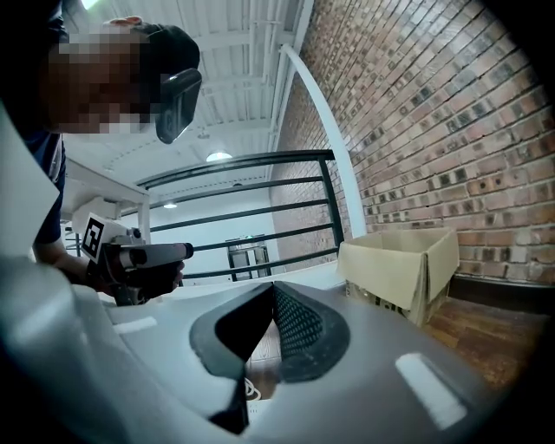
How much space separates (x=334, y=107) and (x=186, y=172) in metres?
1.252

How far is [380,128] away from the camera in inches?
20.99

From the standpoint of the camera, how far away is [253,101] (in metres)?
2.284

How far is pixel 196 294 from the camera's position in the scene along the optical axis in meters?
0.692

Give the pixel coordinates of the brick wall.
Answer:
(451, 113)

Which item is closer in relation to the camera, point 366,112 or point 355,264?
point 355,264

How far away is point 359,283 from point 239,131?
3.678 m

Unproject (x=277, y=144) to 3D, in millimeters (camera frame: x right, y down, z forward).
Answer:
(23, -2068, 3260)

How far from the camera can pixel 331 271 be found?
0.806m

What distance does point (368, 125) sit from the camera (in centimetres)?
59.8

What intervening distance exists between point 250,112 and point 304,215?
2777 mm

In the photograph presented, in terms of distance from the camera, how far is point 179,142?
100.40 inches

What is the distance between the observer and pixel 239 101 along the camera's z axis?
7.213 feet

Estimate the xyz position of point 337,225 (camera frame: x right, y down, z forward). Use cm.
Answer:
(44.3, 3.3, 89.0)

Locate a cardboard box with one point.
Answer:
(403, 264)

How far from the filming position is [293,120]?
1.780 metres

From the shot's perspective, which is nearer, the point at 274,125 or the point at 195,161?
the point at 274,125

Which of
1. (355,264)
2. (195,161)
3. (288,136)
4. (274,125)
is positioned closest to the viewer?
(355,264)

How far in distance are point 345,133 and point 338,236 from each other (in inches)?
30.95
